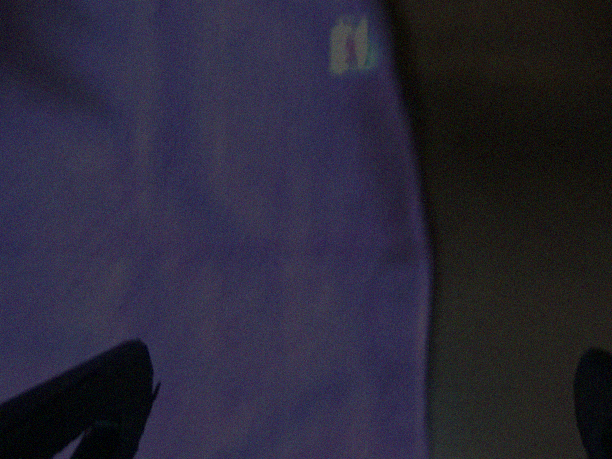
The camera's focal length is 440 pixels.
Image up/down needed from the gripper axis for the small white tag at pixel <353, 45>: Up.
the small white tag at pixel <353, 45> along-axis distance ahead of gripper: 6.3 in.
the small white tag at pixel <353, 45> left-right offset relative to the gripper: 0.2 in left.
